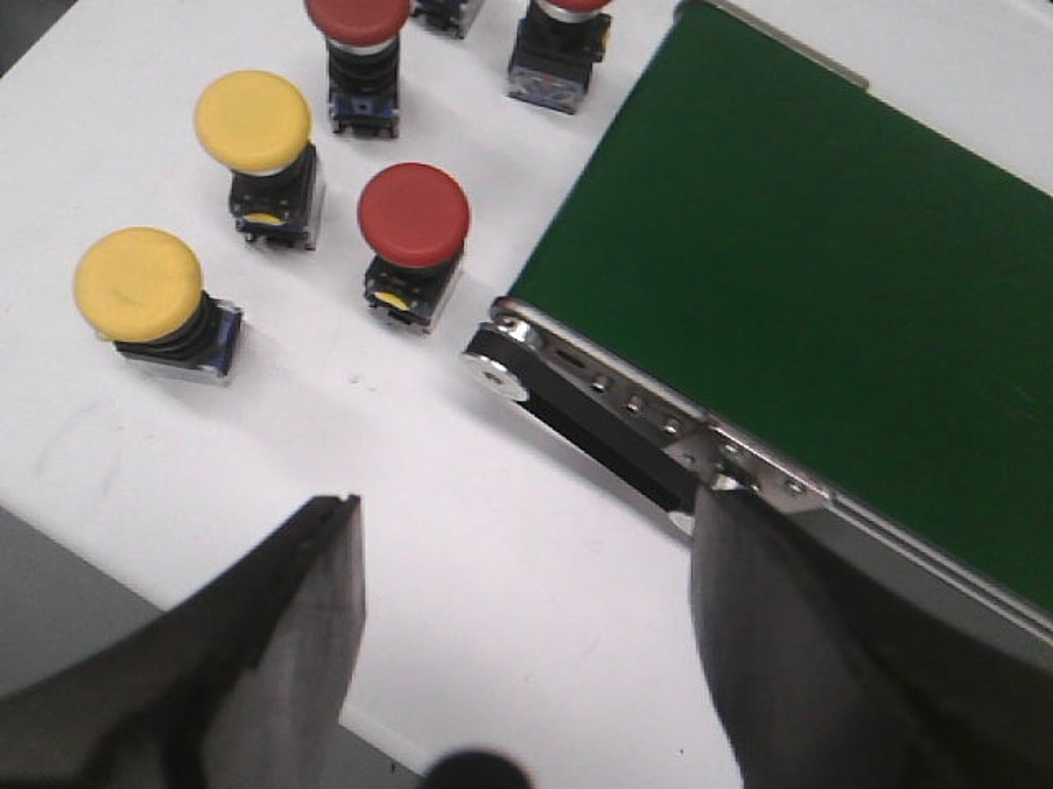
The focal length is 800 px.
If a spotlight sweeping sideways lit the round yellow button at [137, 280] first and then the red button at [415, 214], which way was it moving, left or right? right
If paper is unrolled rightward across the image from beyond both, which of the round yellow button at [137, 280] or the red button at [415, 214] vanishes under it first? the round yellow button
